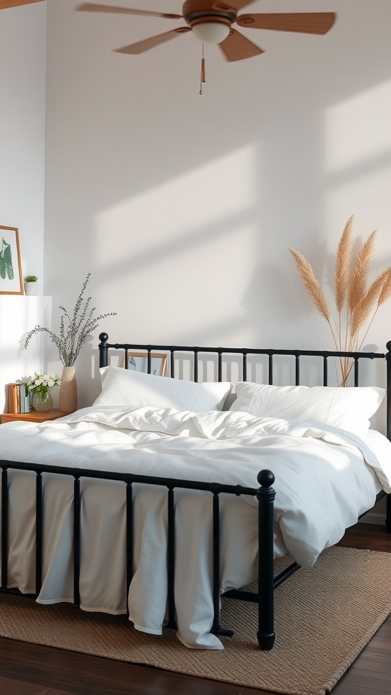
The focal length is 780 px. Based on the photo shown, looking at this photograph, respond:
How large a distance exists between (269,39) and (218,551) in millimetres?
3315

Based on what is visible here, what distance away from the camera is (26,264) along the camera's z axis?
5402 millimetres

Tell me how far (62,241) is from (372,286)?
225 centimetres

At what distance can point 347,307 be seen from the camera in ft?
15.0

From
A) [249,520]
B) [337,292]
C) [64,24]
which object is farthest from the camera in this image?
[64,24]

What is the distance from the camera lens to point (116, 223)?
527 centimetres

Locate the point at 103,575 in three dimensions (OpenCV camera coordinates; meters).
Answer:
(-0.34, 0.85, 2.92)

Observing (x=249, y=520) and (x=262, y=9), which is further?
(x=262, y=9)

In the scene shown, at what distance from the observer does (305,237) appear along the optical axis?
470 centimetres

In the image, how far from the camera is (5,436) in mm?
3729

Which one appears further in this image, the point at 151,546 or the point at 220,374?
the point at 220,374

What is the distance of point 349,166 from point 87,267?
1.91 meters

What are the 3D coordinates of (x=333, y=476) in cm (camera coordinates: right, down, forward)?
(57, 54, 325)

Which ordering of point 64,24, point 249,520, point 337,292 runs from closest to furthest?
point 249,520
point 337,292
point 64,24

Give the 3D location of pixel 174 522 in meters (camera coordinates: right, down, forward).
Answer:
(-0.07, 0.63, 2.82)

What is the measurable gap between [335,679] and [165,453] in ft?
3.91

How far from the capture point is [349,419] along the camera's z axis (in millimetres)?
4027

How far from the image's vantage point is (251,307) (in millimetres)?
4855

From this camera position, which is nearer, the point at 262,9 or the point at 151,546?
the point at 151,546

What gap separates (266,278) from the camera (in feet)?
15.8

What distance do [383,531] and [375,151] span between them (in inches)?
84.5

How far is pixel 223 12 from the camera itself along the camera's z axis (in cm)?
261

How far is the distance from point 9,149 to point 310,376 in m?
2.47
